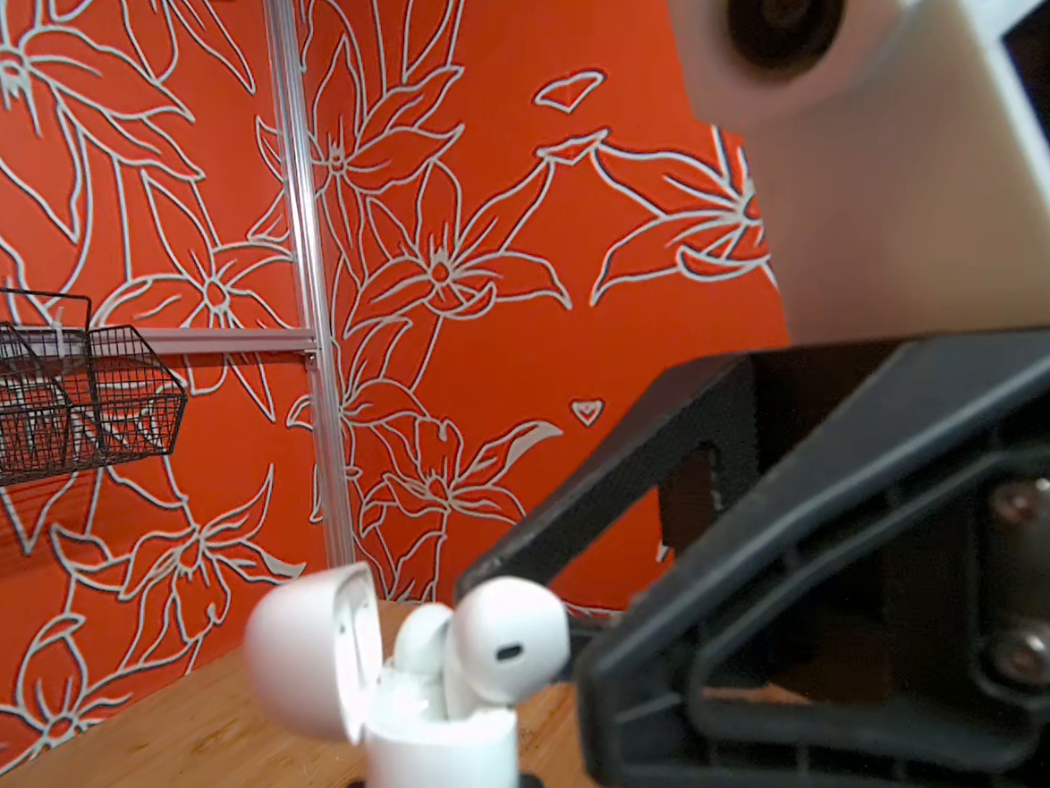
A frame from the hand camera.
1. is the earbud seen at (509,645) down or up from the charging case seen at (444,767) in the frame
Up
2. So in this shot, is the earbud right or left of the lid?
Right
3. Tell me whether the charging case seen at (444,767) needs to go down or up in the image to reach the lid.
Up
4. Quick check: is the earbud too wide for fingers that open to 30 millimetres? Return a boolean.
False
